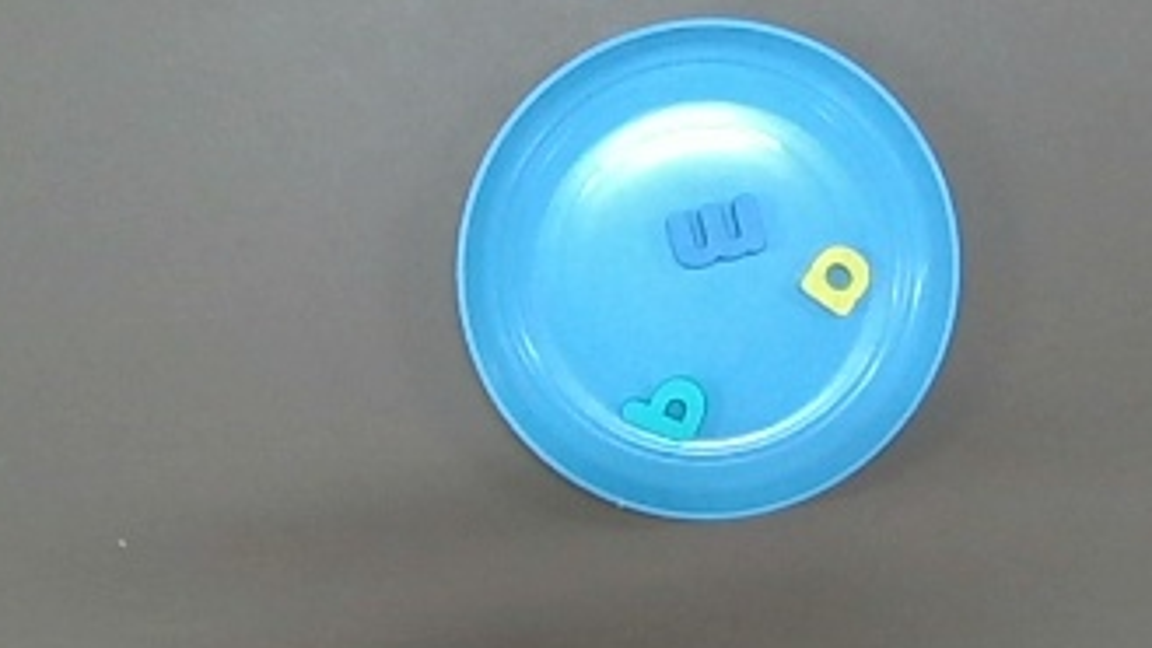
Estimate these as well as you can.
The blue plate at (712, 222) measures 19.7 cm across.
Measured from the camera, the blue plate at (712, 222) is 54.9 cm away.
